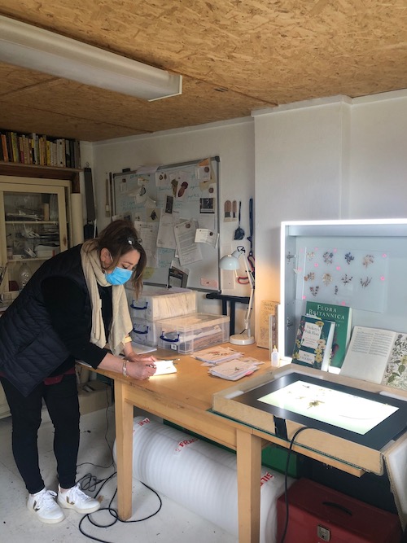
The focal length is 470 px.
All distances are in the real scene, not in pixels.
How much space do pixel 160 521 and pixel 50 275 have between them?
4.13ft

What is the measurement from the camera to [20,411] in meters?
2.21

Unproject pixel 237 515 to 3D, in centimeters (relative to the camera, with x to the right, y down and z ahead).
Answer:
(14, 103, 199)

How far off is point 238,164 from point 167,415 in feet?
4.97

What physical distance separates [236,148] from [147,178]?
2.62ft

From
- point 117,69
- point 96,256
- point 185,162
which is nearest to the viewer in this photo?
point 117,69

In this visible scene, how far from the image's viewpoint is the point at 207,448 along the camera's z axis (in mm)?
2305

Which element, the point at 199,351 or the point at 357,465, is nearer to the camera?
the point at 357,465

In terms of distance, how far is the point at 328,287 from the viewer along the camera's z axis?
7.00 feet

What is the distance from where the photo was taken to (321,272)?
2154 mm

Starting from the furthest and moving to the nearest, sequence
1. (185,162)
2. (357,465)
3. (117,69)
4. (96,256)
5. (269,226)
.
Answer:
1. (185,162)
2. (269,226)
3. (96,256)
4. (117,69)
5. (357,465)

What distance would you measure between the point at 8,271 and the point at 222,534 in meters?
2.39

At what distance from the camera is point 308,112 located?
2297 millimetres

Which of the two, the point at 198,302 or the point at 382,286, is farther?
the point at 198,302

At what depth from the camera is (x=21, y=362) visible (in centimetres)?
209

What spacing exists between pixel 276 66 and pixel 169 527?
2046 millimetres

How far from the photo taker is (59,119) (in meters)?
2.85

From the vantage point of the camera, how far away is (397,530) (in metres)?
1.73

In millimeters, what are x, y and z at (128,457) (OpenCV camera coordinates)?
(-353, 875, 2215)

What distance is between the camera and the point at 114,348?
2375 mm

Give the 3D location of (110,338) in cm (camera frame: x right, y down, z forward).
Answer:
(-47, 34, 238)

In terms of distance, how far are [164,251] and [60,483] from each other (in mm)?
1556

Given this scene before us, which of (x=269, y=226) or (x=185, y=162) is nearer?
(x=269, y=226)
